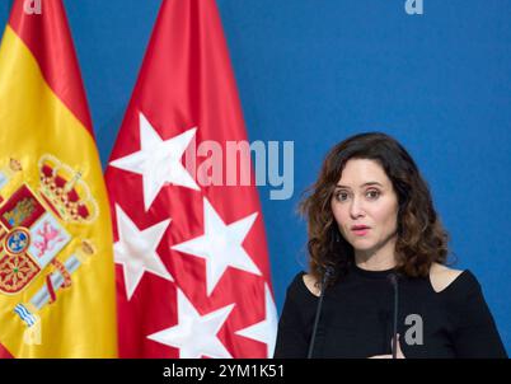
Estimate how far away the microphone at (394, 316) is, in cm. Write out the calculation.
Edges: (394, 273), (394, 358)
Actual size across the line of sight: about 16.4 cm
Size in the image = 358 - 273 = 85 px
Focal length: about 1960 px
Depth = focal length * actual size / size in the image = 1960 * 16.4 / 85 = 378.2 cm
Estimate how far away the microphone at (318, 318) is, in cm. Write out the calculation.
Edges: (329, 266), (308, 358)
Actual size across the line of sight: about 18.7 cm
Size in the image = sqrt((329 - 308)^2 + (358 - 266)^2) = 94 px
Depth = focal length * actual size / size in the image = 1960 * 18.7 / 94 = 389.9 cm
